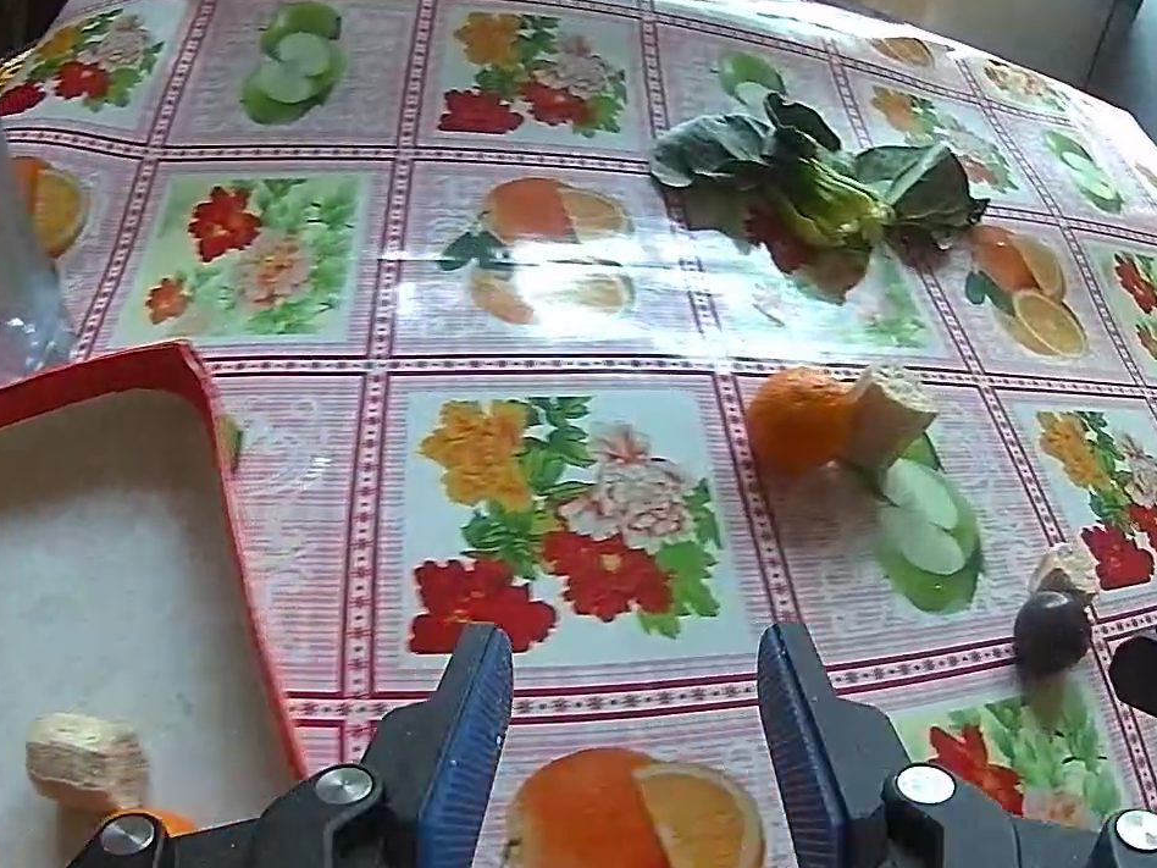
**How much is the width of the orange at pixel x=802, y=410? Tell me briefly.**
Just about 3.5 centimeters.

